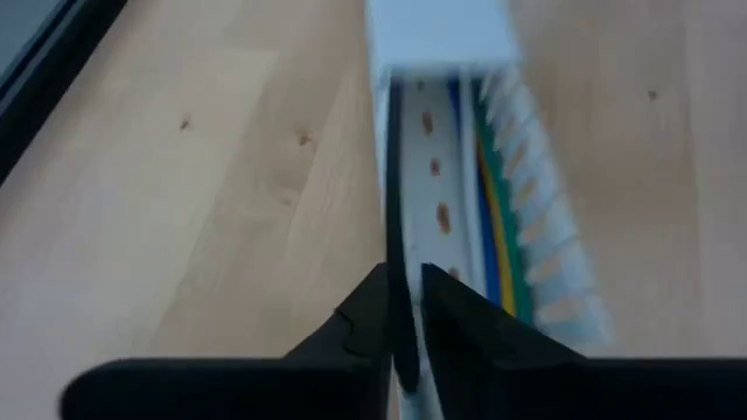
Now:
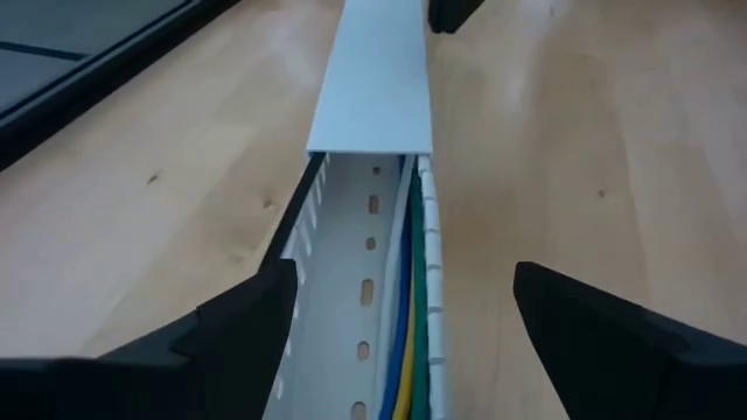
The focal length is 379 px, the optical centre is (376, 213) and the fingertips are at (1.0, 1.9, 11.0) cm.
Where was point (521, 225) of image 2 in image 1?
[564, 140]
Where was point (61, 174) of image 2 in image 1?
[93, 130]
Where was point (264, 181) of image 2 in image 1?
[296, 114]
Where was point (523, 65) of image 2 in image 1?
out of view
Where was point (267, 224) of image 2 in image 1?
[308, 162]
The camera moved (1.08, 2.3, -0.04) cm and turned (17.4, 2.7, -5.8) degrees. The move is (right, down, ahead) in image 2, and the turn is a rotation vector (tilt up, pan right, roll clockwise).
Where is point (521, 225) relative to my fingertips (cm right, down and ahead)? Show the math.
Same point in image 1: (564, 140)
Lens distortion: small
Without the rotation = (564, 140) rotated by (-17.4, -2.7, 5.8) degrees = (542, 274)
Shift in y = 274 - 225 = 49 px
Pixels from centre = 274 - 213 = 61 px
Depth = (focal length * move down - pixels from centre * move ahead) / shift = (379 * 2.3 - 61 * (-0.04)) / 49 = (871.7 - (-2.44)) / 49 = 874.14 / 49 = 17.8 cm
Right of the camera = (x - centre x) * depth / focal length = (521 - 376) * 17.8 / 379 = 6.8 cm
Down from the camera = (y - centre y) * depth / focal length = (225 - 213) * 17.8 / 379 = 0.6 cm
Offset = (right, down, depth) - fingertips = (6.8, 0.6, 17.8) - (1.0, 1.9, 11.0) = (5.8, -1.3, 6.8) cm
Between the fingers? no
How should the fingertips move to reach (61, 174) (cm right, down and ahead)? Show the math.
Same point in image 1: (93, 130)
Lens distortion: small
Without the rotation = (93, 130) rotated by (-17.4, -2.7, 5.8) degrees = (78, 216)
Shift in y = 216 - 174 = 42 px
Pixels from centre = 216 - 213 = 3 px
Depth = (focal length * move down - pixels from centre * move ahead) / shift = (379 * 2.3 - 3 * (-0.04)) / 42 = (871.7 - (-0.12)) / 42 = 871.82 / 42 = 20.8 cm
Right of the camera ≈ -17.5 cm
Down from the camera ≈ -2.2 cm
Offset = (right, down, depth) - fingertips = (-17.5, -2.2, 20.8) - (1.0, 1.9, 11.0) = (-18.5, -4.1, 9.8) cm
Between the fingers? no
